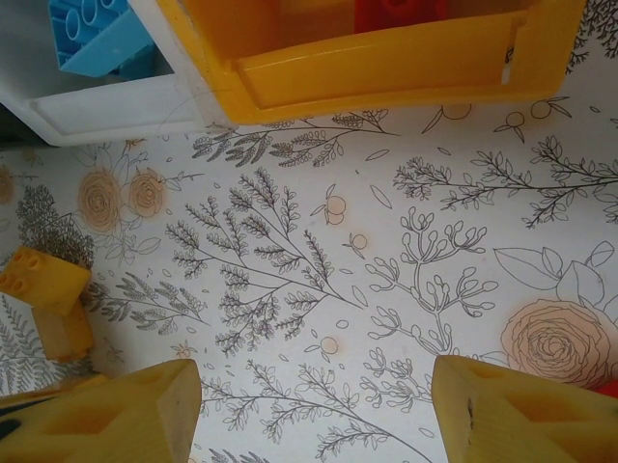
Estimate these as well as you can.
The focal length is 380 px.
Horizontal direction the orange bin at (386, 58) must be moved in the image to align with the gripper: left.
With respect to the blue brick at (92, 33), the orange bin at (386, 58) is positioned to the right in the frame.
With the camera unmoved, the horizontal direction the white bin at (98, 110) must move in to be centred is right.
Pushing the orange bin at (386, 58) to the white bin at (98, 110) moves it, in depth from the camera, farther
Vertical direction of the white bin at (98, 110) from the blue brick at (92, 33) in the frame: down
